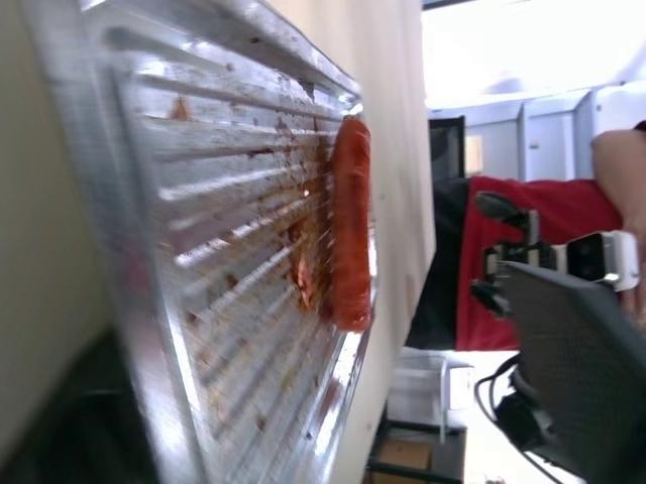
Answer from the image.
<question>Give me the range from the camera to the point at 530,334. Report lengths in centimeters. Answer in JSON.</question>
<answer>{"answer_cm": 8.4}</answer>
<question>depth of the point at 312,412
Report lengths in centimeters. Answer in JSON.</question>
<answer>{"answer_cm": 17.4}</answer>
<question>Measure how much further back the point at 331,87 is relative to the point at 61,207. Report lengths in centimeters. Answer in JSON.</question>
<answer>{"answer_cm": 13.4}</answer>
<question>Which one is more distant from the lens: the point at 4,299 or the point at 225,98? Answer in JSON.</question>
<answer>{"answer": "point at 225,98"}</answer>
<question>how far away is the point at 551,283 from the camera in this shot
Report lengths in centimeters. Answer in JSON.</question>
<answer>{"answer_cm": 7.6}</answer>
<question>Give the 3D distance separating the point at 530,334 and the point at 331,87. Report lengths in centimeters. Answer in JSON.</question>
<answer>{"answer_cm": 16.5}</answer>
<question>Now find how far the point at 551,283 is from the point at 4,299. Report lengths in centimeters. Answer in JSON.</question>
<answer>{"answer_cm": 9.7}</answer>
